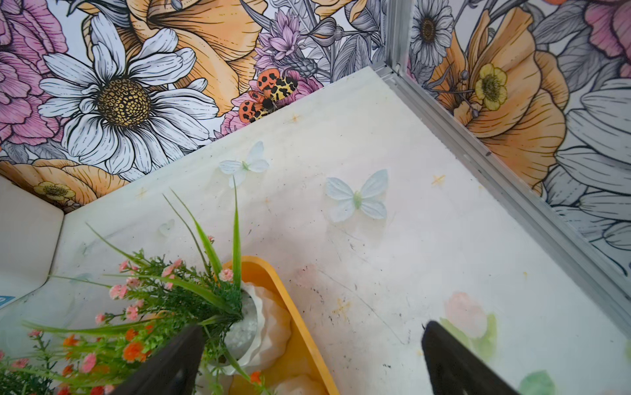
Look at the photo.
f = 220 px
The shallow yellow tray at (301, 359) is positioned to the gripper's left.
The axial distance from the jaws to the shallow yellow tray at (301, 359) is 0.099 m.
